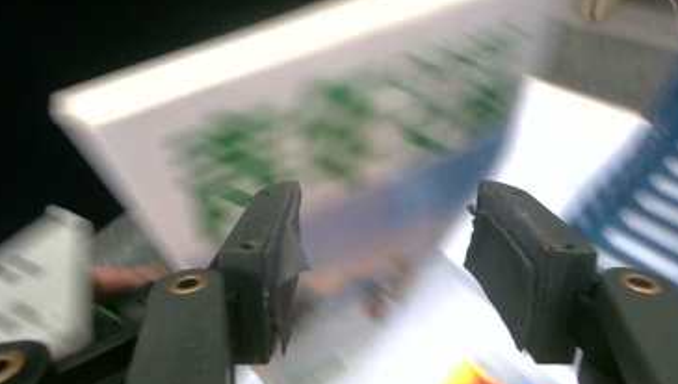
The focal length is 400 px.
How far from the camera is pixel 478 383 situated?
24.9 cm

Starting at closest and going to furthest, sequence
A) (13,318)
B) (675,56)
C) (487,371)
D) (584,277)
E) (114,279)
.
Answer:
(584,277)
(13,318)
(114,279)
(487,371)
(675,56)

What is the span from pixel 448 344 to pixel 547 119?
0.846 ft

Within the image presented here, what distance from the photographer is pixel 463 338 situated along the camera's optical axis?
306 millimetres

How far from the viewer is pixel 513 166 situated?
389 mm

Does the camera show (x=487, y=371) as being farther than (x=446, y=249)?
No

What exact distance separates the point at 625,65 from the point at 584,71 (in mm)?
124

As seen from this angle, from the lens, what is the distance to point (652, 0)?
1448 millimetres

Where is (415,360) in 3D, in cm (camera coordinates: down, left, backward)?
(12.8, -5.8, -30.6)

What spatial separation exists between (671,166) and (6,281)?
18.29 inches

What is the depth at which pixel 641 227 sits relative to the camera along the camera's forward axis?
0.320 m

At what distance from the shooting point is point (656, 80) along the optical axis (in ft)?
4.018

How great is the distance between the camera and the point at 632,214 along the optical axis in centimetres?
32.7

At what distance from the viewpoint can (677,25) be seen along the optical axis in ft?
4.413

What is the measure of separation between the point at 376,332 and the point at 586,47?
1.504m

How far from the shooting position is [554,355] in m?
0.076

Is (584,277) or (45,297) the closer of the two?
(584,277)

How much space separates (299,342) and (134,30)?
900 millimetres

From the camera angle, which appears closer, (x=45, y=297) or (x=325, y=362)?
(x=45, y=297)

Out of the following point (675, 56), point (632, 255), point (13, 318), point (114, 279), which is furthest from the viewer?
point (675, 56)

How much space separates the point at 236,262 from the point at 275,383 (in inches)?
11.35

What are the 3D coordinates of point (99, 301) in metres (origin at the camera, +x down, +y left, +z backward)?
(0.054, 0.117, -0.200)

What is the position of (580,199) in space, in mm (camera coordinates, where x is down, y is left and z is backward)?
(5, -168, -274)
